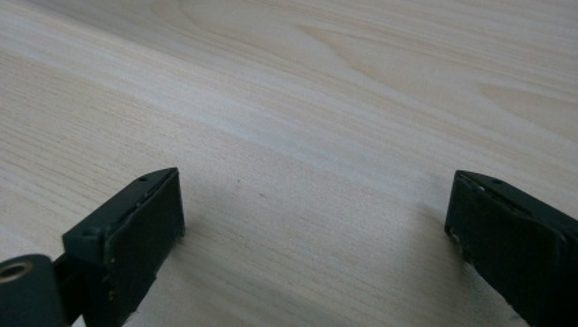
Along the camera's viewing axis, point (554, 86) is 13 cm out.
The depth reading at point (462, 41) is 14 cm.
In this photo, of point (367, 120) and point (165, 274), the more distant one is point (367, 120).
